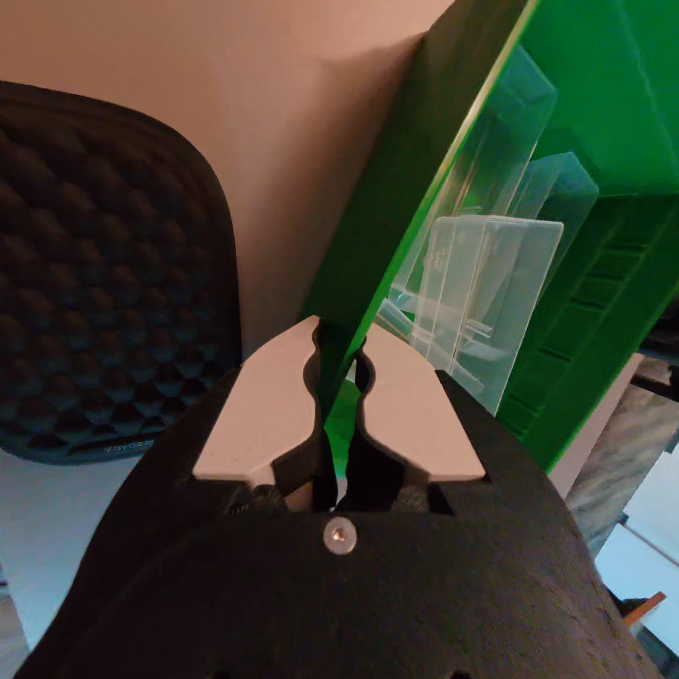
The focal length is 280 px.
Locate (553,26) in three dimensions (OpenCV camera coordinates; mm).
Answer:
(106, -155, 141)

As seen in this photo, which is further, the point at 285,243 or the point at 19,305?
the point at 285,243

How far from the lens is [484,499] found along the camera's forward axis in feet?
0.195

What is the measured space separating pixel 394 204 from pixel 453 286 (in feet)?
0.382

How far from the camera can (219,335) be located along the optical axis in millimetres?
168

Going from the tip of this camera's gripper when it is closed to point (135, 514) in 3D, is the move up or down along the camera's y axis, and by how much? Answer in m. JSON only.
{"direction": "down", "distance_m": 0.043}

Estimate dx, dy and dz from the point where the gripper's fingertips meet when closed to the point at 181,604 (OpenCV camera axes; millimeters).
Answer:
(-23, 47, -103)

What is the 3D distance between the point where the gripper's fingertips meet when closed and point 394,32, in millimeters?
170

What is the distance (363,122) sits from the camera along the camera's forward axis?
0.565 feet

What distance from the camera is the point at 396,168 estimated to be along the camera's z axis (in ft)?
0.427

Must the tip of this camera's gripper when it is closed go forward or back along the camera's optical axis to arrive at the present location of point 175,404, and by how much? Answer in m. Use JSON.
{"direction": "forward", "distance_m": 0.026}

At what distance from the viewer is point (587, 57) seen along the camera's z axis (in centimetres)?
14.8

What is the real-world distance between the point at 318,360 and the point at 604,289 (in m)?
0.255

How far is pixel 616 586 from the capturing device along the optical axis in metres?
3.632

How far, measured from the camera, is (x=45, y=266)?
0.414 ft

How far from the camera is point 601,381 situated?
0.215 m

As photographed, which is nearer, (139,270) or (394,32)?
(139,270)

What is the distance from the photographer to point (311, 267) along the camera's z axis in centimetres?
19.2

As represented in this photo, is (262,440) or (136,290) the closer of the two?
(262,440)

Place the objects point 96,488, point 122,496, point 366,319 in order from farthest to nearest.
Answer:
point 96,488 → point 366,319 → point 122,496

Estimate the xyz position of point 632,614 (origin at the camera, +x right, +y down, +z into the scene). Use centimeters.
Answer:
(159.4, 149.4, 154.8)

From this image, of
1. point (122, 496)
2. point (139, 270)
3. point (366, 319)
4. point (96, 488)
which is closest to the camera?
point (122, 496)

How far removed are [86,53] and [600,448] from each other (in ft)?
11.620

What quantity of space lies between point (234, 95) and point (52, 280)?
125mm

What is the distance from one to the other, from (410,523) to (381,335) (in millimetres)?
71

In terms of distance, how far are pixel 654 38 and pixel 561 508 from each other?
0.209 metres

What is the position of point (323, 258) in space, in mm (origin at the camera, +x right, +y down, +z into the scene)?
(-11, -55, 192)
